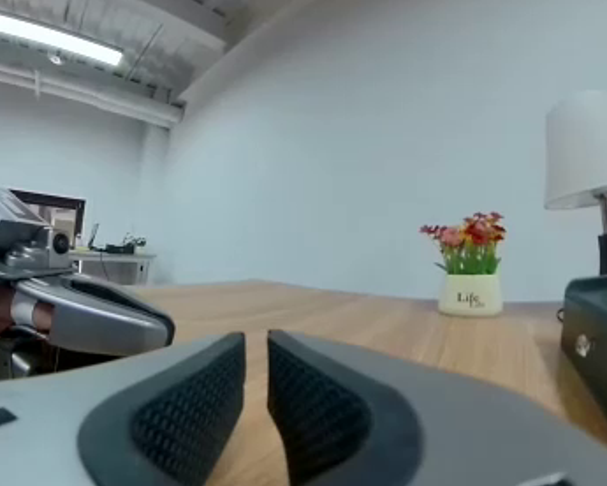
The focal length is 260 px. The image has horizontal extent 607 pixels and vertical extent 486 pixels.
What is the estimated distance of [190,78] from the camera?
2.530 m

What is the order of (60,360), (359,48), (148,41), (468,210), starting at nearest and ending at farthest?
1. (60,360)
2. (468,210)
3. (359,48)
4. (148,41)

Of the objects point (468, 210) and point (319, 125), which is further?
point (319, 125)

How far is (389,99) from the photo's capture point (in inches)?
46.78

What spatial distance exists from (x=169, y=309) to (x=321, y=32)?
5.951ft

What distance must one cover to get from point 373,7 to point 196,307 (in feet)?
5.701

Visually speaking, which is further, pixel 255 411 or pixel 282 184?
pixel 282 184

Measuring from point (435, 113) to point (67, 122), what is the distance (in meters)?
3.671

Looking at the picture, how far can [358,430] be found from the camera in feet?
0.214

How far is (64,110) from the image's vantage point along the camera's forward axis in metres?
2.104

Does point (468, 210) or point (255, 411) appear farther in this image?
point (468, 210)

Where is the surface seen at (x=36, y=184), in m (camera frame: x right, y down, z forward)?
(-2.997, -0.565, 2.011)

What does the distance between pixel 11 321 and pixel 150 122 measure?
347.0cm

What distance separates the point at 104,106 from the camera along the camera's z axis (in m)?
2.209

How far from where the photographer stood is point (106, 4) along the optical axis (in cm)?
139.0

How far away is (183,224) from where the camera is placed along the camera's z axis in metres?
2.387

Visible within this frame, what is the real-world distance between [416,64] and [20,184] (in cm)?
378.6

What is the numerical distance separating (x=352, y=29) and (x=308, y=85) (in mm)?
438

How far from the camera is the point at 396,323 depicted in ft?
1.583

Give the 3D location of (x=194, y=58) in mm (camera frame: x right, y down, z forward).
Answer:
(-1189, -2103, 2397)

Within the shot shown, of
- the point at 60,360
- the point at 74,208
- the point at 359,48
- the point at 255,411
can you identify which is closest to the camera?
the point at 60,360

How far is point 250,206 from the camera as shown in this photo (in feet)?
5.939

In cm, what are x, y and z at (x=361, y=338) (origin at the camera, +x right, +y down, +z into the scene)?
(8.7, 14.1, 39.5)
